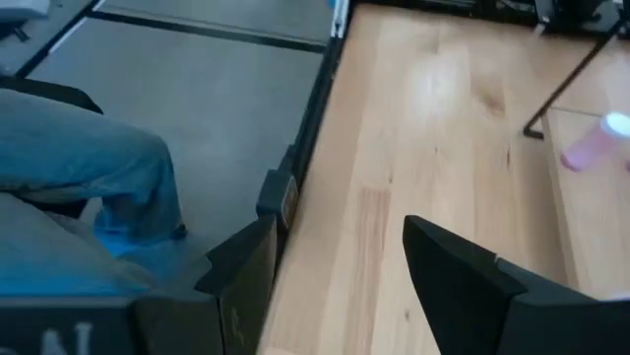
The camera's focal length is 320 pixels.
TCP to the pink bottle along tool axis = 185mm.
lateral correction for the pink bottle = 255mm to the right.
